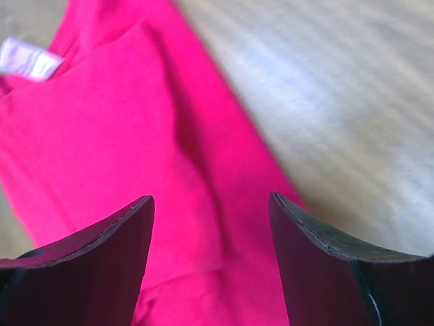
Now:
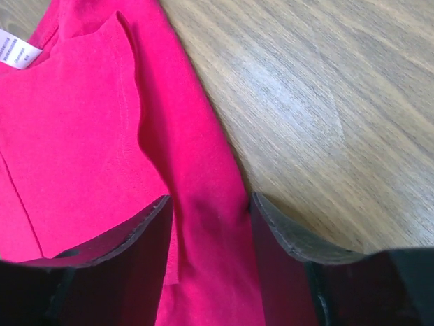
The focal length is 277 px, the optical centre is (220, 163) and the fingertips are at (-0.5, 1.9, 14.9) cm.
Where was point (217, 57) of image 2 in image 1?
[241, 53]
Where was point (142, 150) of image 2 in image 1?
[178, 148]
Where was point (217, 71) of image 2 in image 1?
[242, 67]
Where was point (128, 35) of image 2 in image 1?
[152, 41]
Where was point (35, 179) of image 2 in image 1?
[70, 181]
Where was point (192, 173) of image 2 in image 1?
[227, 165]
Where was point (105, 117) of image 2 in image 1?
[137, 120]
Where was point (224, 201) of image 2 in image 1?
[263, 189]
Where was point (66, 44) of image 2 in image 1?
[90, 55]
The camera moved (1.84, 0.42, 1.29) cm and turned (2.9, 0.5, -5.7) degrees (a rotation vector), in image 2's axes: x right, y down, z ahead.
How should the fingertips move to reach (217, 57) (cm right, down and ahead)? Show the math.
Same point in image 1: (241, 53)
Lens distortion: small
Without the rotation = (241, 53) rotated by (-2.9, -0.5, 5.7) degrees = (248, 71)
Shift in x = 248 - 217 = 31 px
Pixels from centre = 248 - 220 = 28 px
Depth = (focal length * move right - pixels from centre * move ahead) / shift = (277 * 1.84 - 28 * 1.29) / 31 = (509.68 - 36.12) / 31 = 473.56 / 31 = 15.3 cm
Right of the camera = (x - centre x) * depth / focal length = (217 - 220) * 15.3 / 277 = -0.2 cm
Down from the camera = (y - centre y) * depth / focal length = (57 - 163) * 15.3 / 277 = -5.9 cm
Offset = (right, down, depth) - fingertips = (-0.2, -5.9, 15.3) - (-0.5, 1.9, 14.9) = (0.3, -7.8, 0.4) cm
Is that point where the fingertips would close? no
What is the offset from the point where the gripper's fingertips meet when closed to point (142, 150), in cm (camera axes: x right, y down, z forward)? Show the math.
Same point in image 1: (178, 148)
Lens distortion: small
Without the rotation = (178, 148) rotated by (-2.9, -0.5, 5.7) degrees = (177, 158)
Shift in x = 177 - 142 = 35 px
Pixels from centre = 177 - 220 = -43 px
Depth = (focal length * move right - pixels from centre * move ahead) / shift = (277 * 1.84 - (-43) * 1.29) / 35 = (509.68 - (-55.47)) / 35 = 565.15 / 35 = 16.1 cm
Right of the camera = (x - centre x) * depth / focal length = (142 - 220) * 16.1 / 277 = -4.5 cm
Down from the camera = (y - centre y) * depth / focal length = (150 - 163) * 16.1 / 277 = -0.8 cm
Offset = (right, down, depth) - fingertips = (-4.5, -0.8, 16.1) - (-0.5, 1.9, 14.9) = (-4.0, -2.7, 1.2) cm
Is that point where the fingertips would close? no
